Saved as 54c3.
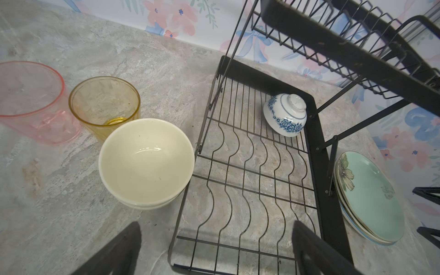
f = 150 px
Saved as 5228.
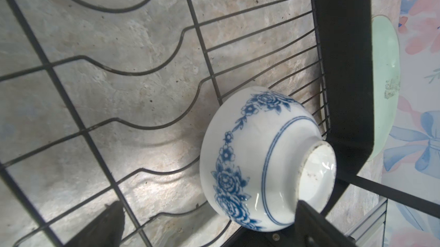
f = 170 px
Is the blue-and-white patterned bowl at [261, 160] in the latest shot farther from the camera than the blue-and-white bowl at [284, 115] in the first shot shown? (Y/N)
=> N
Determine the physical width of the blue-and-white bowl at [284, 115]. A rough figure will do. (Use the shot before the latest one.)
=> 4 inches
